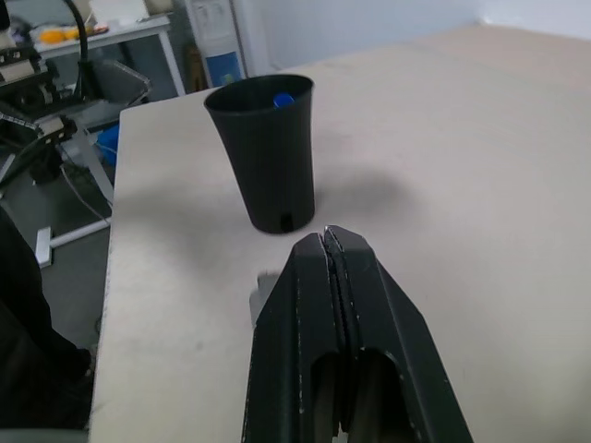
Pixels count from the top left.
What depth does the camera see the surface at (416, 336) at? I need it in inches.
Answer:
2.5 inches.
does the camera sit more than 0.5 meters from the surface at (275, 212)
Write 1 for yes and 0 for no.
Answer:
0
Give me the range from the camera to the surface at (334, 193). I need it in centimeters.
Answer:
35.6 centimeters.
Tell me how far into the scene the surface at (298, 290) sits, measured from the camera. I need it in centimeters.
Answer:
6.8 centimeters.
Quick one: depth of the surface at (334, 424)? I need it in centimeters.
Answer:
6.3 centimeters.
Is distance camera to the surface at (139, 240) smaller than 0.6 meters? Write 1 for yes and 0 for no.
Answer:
1
